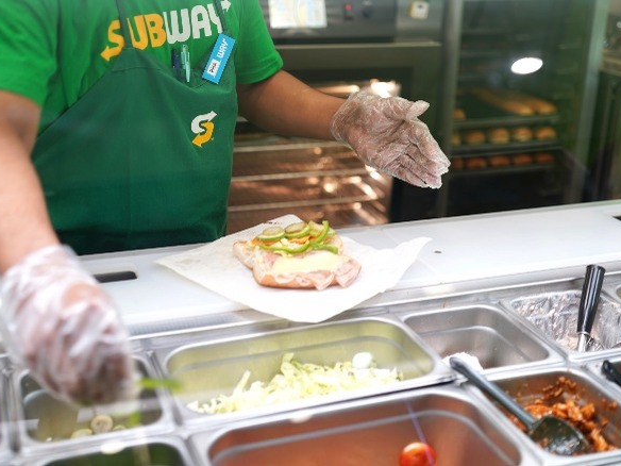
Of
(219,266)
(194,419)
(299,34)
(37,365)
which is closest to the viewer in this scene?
(37,365)

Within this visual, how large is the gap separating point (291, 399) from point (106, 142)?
0.68 metres

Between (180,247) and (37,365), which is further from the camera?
(180,247)

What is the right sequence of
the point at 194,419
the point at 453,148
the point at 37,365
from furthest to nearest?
the point at 453,148 → the point at 194,419 → the point at 37,365

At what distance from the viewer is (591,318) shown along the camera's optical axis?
149cm

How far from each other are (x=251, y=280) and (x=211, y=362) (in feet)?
0.80

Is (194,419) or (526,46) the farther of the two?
(526,46)

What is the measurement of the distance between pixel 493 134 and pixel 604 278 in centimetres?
191

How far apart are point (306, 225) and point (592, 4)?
92.1 inches

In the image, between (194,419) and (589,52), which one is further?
(589,52)

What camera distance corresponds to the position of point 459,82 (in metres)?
3.24

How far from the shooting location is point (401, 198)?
3418 mm

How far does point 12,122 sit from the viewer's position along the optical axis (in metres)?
1.04

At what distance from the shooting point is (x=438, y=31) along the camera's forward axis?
10.2 feet

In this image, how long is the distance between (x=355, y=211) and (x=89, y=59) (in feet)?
7.09

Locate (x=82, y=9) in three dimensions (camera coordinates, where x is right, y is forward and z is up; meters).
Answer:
(-0.40, 1.35, 0.40)

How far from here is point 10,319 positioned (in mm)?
842

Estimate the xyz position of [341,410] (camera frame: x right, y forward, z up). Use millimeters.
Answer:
(47, 1167, -268)

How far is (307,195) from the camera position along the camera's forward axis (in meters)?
3.32

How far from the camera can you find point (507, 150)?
347 centimetres

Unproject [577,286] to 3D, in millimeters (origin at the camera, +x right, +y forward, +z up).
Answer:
(546, 1594, -110)

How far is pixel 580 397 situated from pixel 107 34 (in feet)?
3.42

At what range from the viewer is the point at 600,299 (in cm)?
155
